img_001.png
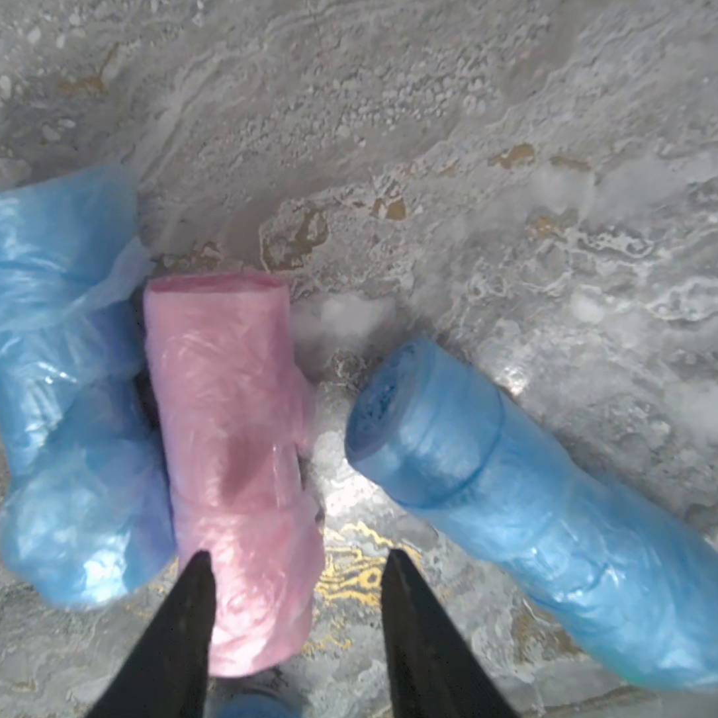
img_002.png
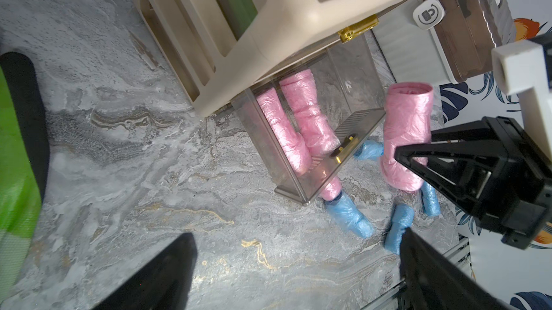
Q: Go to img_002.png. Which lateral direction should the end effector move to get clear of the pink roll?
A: Left
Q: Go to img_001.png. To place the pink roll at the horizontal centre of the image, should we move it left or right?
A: Right
